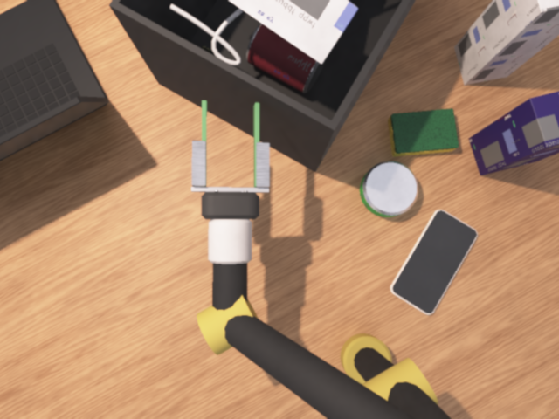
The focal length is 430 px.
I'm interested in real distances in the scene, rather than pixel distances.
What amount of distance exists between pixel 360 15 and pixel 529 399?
26.07 inches

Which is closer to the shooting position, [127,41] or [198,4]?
[198,4]

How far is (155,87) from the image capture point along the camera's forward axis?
715 mm

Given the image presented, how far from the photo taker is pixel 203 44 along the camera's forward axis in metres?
0.723

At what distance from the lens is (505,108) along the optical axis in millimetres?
718

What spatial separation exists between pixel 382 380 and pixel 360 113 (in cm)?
42.1

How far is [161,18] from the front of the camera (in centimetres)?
60.1

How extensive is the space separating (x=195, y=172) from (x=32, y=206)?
35.9 cm

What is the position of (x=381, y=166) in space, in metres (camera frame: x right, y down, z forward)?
(0.156, -0.066, 0.667)

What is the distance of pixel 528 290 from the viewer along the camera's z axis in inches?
26.81

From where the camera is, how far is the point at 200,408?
0.651m

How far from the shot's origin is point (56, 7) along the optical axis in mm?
718

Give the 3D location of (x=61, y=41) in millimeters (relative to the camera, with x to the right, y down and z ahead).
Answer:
(-363, -280, 711)

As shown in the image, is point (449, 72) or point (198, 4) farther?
point (449, 72)

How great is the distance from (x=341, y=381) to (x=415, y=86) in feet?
1.707

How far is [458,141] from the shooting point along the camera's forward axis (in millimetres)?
684
